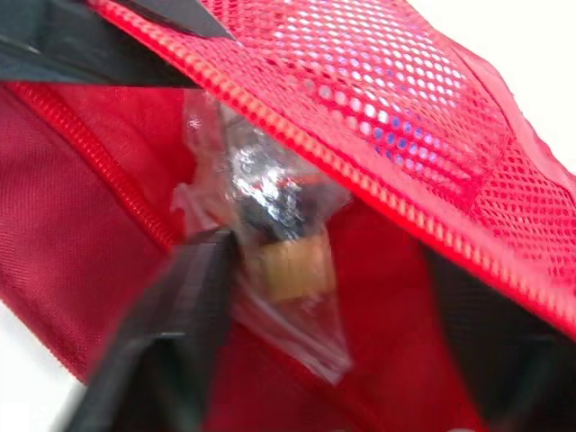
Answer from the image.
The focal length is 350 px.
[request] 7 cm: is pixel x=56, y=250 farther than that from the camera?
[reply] Yes
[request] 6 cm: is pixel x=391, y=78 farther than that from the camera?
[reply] Yes
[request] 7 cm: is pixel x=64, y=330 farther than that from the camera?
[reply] Yes
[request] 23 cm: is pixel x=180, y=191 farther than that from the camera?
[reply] No
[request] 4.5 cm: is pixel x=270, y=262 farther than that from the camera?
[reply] Yes
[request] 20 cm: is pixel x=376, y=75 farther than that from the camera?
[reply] No
